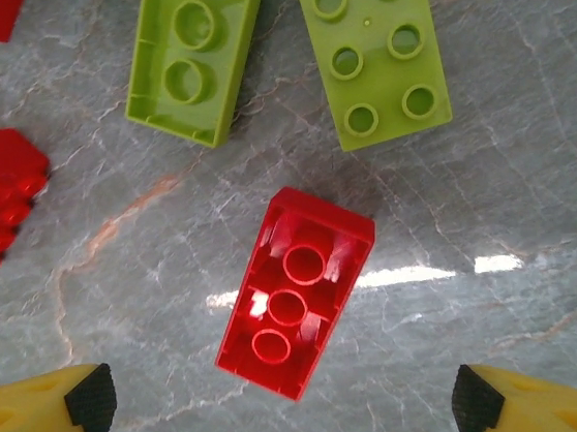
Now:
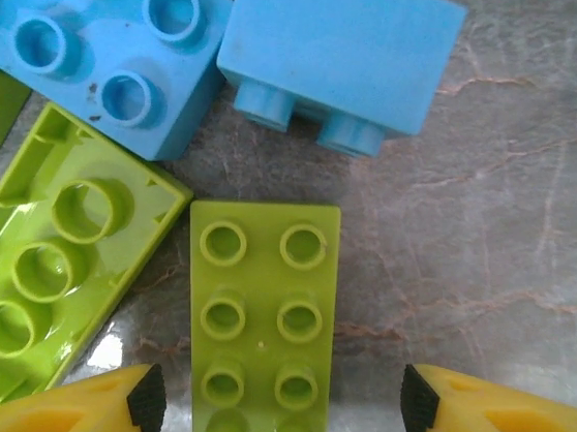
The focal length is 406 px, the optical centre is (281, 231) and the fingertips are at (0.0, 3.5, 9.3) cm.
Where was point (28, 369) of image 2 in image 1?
[203, 120]
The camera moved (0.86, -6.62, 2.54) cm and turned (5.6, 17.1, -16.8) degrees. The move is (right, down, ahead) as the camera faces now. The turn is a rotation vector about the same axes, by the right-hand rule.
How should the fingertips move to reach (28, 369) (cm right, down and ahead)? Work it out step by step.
Same point in image 1: (203, 120)
Lens distortion: small
Corrected for the turn = (203, 120) rotated by (-5.6, -17.1, 16.8) degrees = (105, 116)
Disparity in y = 116 - 369 = -253 px
Pixels from centre = 116 - 231 = -115 px
Depth = (focal length * move down - pixels from centre * move ahead) / disparity = (406 * (-6.62) - (-115) * 2.54) / (-253) = (-2687.72 - (-292.1)) / (-253) = -2395.62 / (-253) = 9.5 cm
Right of the camera = (x - centre x) * depth / focal length = (28 - 281) * 9.5 / 406 = -5.9 cm
Down from the camera = (y - centre y) * depth / focal length = (369 - 231) * 9.5 / 406 = 3.2 cm
Offset = (right, down, depth) - fingertips = (-5.9, 3.2, 9.5) - (0.0, 3.5, 9.3) = (-5.9, -0.3, 0.2) cm
Would the fingertips close on that exact spot? no
